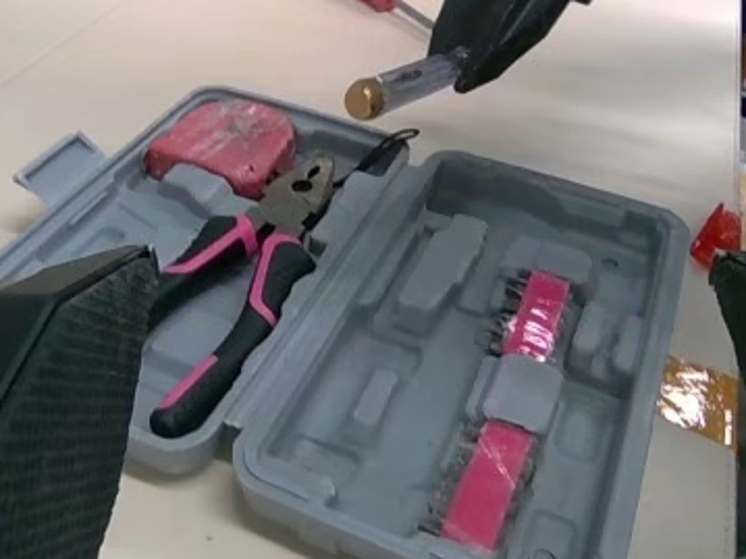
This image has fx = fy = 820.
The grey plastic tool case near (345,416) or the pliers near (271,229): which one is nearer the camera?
The grey plastic tool case

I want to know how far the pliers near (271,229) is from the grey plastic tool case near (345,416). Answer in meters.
0.097 m

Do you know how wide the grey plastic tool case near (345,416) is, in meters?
0.174 m

